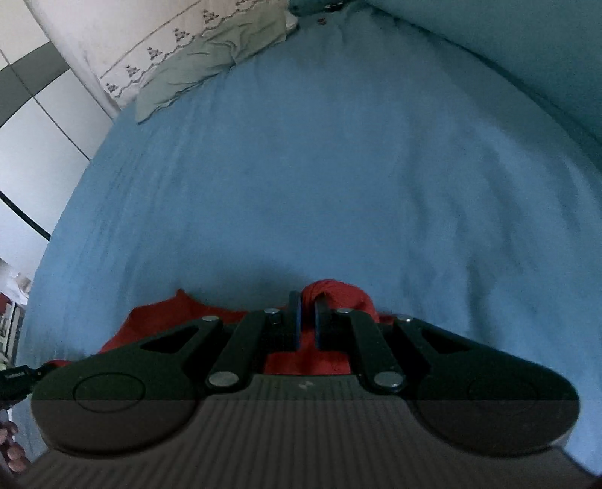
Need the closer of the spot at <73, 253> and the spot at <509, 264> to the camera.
the spot at <509, 264>
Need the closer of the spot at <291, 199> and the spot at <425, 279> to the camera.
the spot at <425, 279>
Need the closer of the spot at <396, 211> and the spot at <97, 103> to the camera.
the spot at <396, 211>
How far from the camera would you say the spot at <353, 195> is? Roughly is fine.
about 28 centimeters
